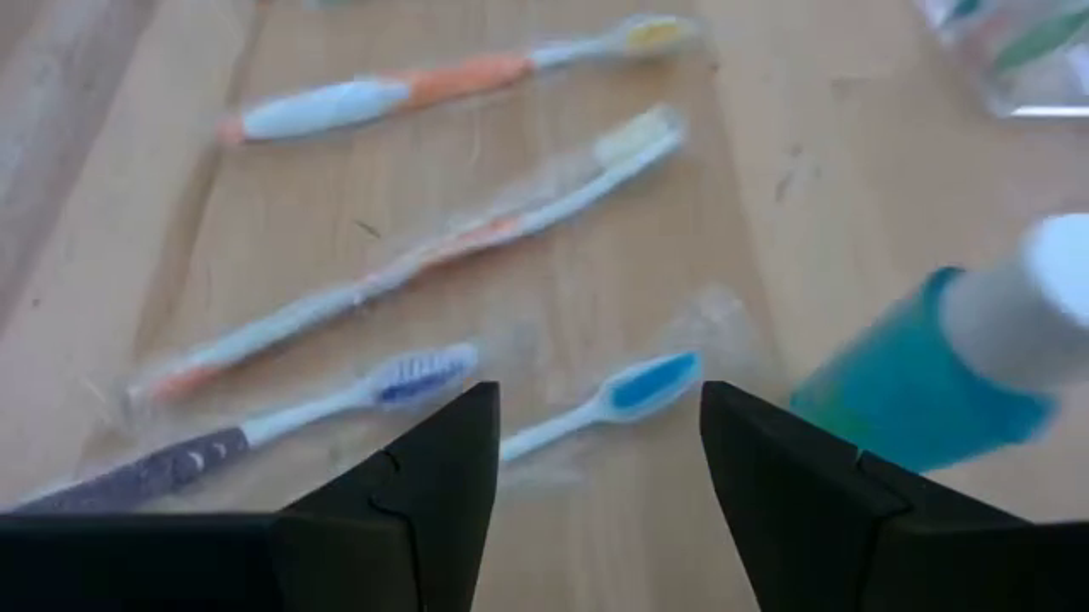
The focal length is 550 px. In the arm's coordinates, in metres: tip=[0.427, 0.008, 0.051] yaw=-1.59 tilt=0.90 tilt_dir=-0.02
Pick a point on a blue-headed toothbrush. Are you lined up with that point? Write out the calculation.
Blue-headed toothbrush: at (599, 403)
Going straight down, the gripper lands at: (585, 467)
Error right in the picture: about 0.004 m
Error up in the picture: about 0.017 m
Picture right, in the arm's axes = (cos(yaw), sin(yaw)) = (cos(-1.59), sin(-1.59)) = (-0.019, -1.000)
Picture up, in the arm's axes = (-sin(yaw), cos(yaw)) = (1.000, -0.019)
Move = error right * picture right + error up * picture up = 0.004 * (-0.019, -1.000) + 0.017 * (1.000, -0.019) = (0.017, -0.004) m
New position = tip + move = (0.427, 0.008) + (0.017, -0.004) = (0.444, 0.004) m
Length of the move = sqrt(0.017^2 + (-0.004)^2) = 0.017 m
Lined up (within 0.02 m)? 0.017 < 0.02, so yes
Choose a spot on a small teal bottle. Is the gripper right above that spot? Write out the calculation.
Small teal bottle: at (928, 378)
Going straight down, the gripper lands at: (585, 467)
Error right in the picture: about 0.060 m
Error up in the picture: about 0.001 m
Picture right, in the arm's axes = (cos(yaw), sin(yaw)) = (cos(-1.59), sin(-1.59)) = (-0.019, -1.000)
Picture up, in the arm's axes = (-sin(yaw), cos(yaw)) = (1.000, -0.019)
Move = error right * picture right + error up * picture up = 0.060 * (-0.019, -1.000) + 0.001 * (1.000, -0.019) = (0.000, -0.060) m
New position = tip + move = (0.427, 0.008) + (0.000, -0.060) = (0.427, -0.052) m
Length of the move = sqrt(0.000^2 + (-0.060)^2) = 0.060 m
Lined up (within 0.02 m)? 0.060 >= 0.02, so no
